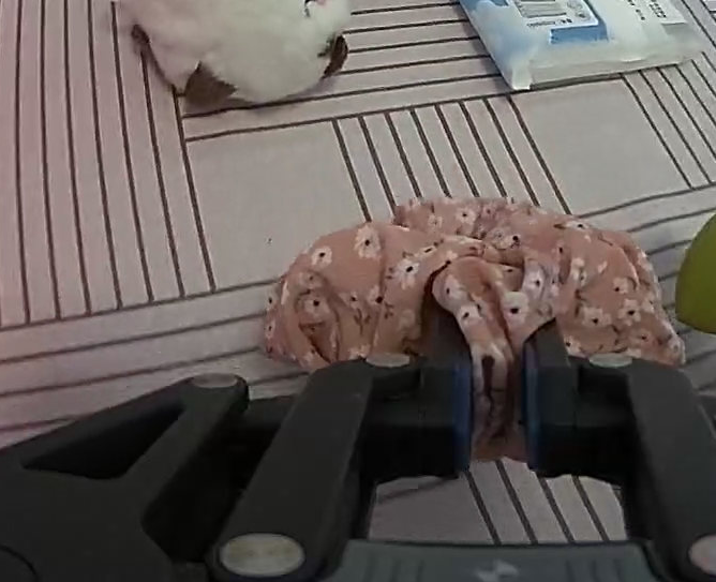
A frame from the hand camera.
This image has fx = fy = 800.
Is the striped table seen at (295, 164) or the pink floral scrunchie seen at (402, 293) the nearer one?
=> The pink floral scrunchie
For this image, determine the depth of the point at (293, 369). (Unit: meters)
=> Approximately 0.241 m
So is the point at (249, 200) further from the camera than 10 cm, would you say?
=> Yes
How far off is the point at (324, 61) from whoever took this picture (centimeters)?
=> Approximately 27.1 cm
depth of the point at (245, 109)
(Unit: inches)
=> Approximately 11.2 in
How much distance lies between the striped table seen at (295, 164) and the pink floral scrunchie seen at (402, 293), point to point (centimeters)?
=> Approximately 13.0 cm
